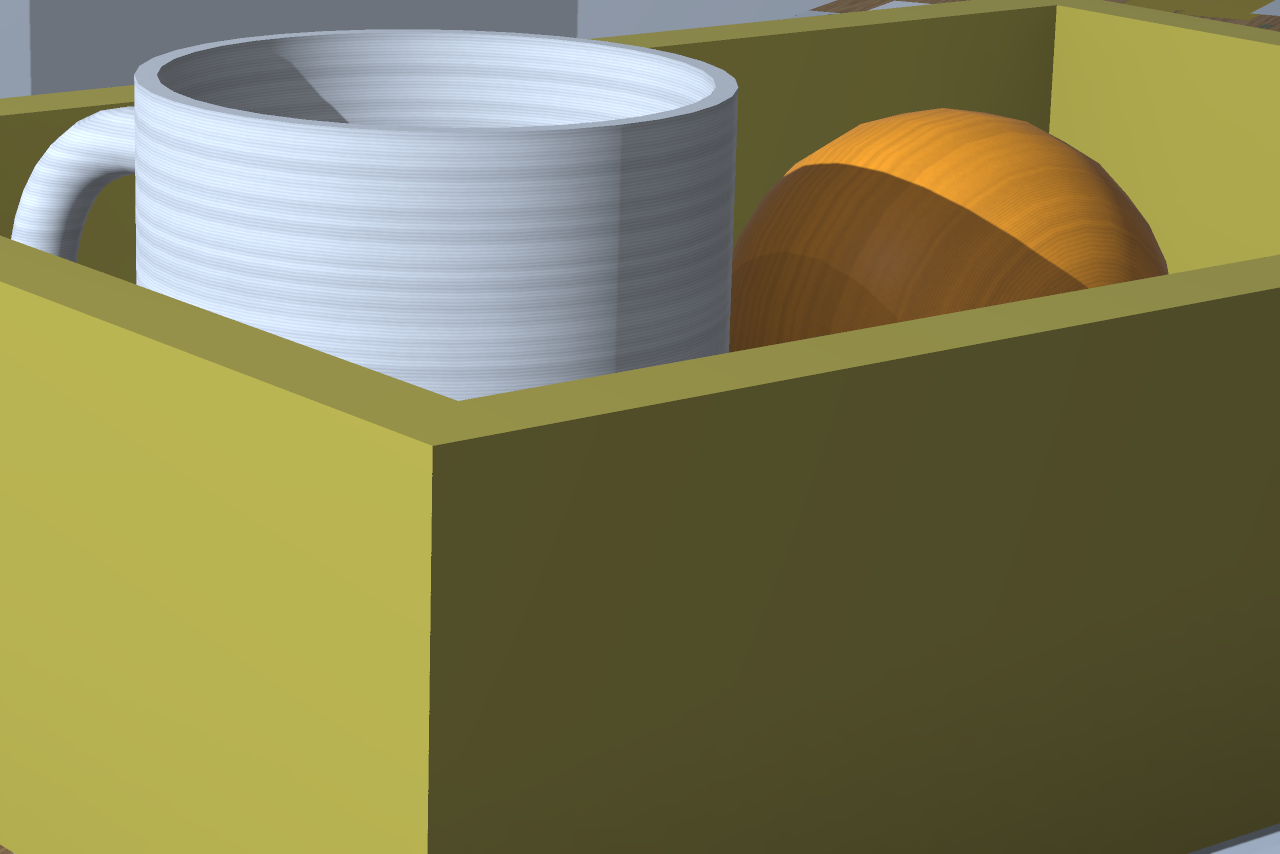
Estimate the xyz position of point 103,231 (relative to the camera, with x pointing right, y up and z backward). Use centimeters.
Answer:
(-8.5, 3.1, -55.1)

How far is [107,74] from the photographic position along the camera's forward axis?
12.786ft

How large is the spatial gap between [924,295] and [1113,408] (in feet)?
0.307

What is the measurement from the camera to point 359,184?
0.437 m

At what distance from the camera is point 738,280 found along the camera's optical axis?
1.779ft

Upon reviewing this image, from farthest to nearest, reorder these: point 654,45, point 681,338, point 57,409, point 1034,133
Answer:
point 654,45 → point 1034,133 → point 681,338 → point 57,409

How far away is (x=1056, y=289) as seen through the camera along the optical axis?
0.524 m

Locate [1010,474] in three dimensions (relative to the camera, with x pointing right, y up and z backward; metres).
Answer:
(0.045, -0.006, -0.420)

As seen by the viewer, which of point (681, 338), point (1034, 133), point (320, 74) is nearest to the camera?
point (681, 338)

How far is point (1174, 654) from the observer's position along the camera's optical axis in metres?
0.447

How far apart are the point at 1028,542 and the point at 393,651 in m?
0.090

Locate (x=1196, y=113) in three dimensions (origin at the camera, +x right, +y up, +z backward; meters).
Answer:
(0.104, 0.059, -0.654)

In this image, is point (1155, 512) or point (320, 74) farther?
point (320, 74)

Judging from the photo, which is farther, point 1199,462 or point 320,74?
point 320,74

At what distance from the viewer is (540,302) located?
0.443m

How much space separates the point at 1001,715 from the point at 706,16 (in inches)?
140.52

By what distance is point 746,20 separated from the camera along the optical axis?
13.022 feet

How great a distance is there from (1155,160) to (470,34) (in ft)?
0.648

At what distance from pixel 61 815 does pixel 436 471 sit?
9.9cm

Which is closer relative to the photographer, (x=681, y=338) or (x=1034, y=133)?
(x=681, y=338)

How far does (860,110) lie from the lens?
65.1 cm

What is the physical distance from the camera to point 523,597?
0.375 meters

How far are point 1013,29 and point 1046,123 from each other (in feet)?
0.072
